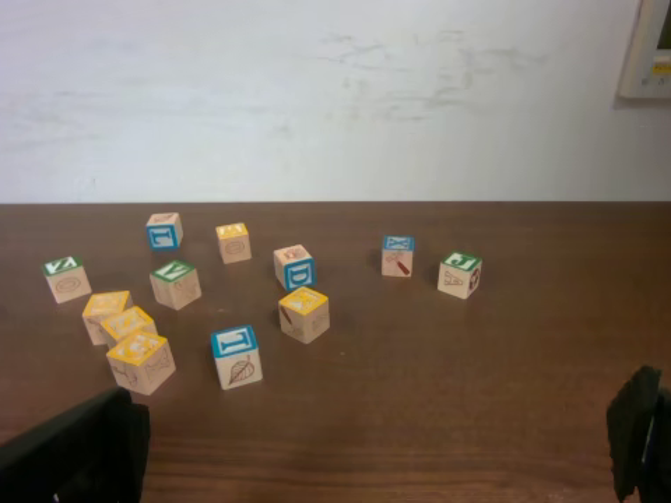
I need to know: is pixel (401,271) over 19 centimeters from the camera?
(A) Yes
(B) No
Answer: A
Is pixel (389,123) less than 100 centimeters away from where the picture was taken?
(A) Yes
(B) No
Answer: A
What's the distance between pixel (266,352) and pixel (95,179)?
(A) 22.1 centimeters
(B) 41.9 centimeters
Answer: B
What's the depth of pixel (527,185) in this frame?
(A) 60.9 centimeters
(B) 114.7 centimeters
(C) 32.3 centimeters
(D) 17.1 centimeters
Answer: A
